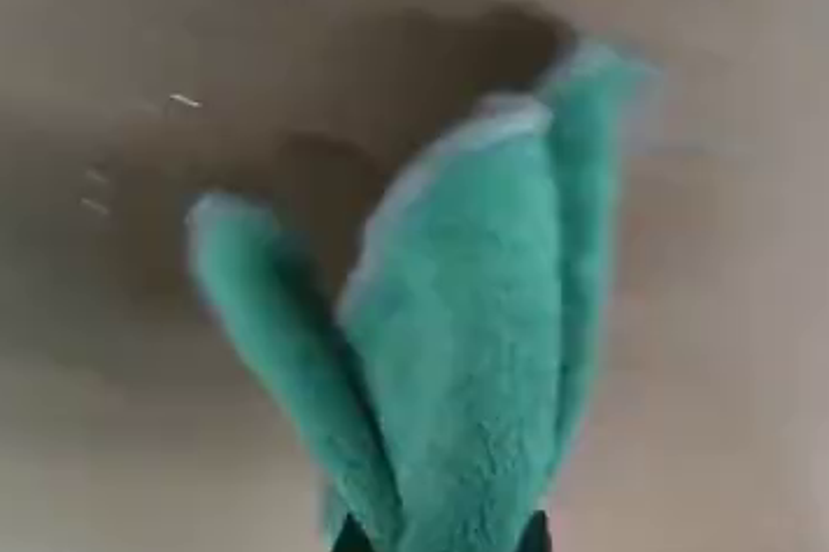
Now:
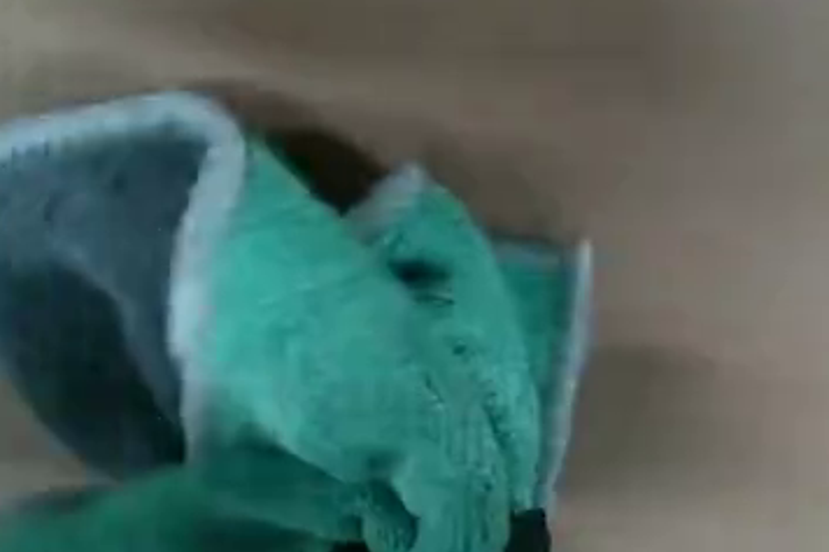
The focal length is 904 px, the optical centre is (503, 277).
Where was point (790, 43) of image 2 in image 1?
out of view
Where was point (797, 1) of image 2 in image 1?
out of view
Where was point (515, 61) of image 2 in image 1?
out of view
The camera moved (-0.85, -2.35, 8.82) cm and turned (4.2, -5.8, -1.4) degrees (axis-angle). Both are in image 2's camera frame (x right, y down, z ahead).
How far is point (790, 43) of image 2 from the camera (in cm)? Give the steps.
Same point in image 1: out of view, so can't triangulate
Estimated depth ≈ 13.1 cm
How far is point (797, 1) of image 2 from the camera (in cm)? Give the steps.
Same point in image 1: out of view, so can't triangulate
Estimated depth ≈ 12.8 cm
